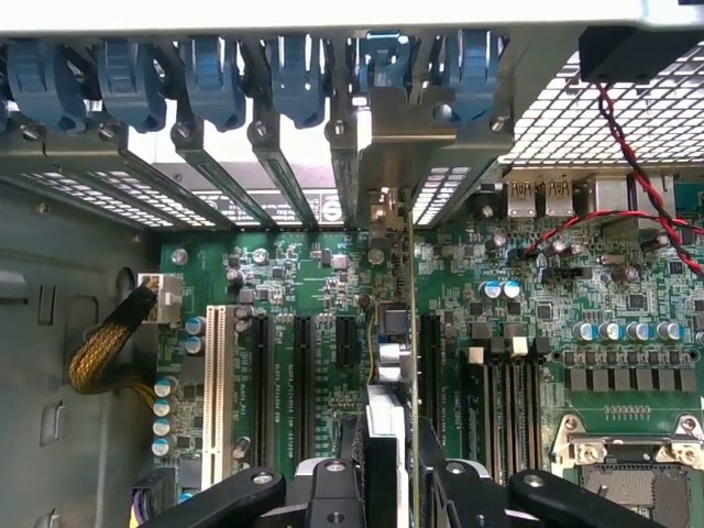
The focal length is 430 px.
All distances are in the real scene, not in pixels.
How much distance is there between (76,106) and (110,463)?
0.155m

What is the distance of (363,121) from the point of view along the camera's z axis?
4.38 inches

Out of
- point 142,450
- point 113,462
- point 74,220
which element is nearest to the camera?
point 74,220

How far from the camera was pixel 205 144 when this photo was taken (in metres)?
0.114

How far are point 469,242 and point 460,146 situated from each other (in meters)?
0.114

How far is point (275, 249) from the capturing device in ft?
0.727

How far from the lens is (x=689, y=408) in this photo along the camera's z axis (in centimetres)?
20.8

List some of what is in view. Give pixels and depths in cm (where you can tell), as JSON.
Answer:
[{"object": "processor socket", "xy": [628, 439], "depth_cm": 20.2}, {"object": "gpu", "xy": [386, 329]}, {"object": "green motherboard", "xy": [527, 287], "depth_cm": 21.6}]

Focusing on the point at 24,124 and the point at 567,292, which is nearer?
the point at 24,124

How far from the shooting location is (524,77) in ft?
0.373

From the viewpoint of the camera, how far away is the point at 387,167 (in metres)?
0.127

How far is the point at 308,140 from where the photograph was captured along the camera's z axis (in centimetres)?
11.4

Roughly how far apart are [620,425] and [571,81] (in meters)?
0.170

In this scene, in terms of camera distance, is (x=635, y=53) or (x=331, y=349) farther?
(x=331, y=349)

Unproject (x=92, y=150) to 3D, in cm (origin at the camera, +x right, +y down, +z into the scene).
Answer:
(-6.8, -3.1, 11.3)

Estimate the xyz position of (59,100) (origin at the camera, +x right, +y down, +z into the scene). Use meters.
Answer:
(-0.069, -0.040, 0.101)

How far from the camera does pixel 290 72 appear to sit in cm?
9.7

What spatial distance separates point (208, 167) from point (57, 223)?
7.4cm
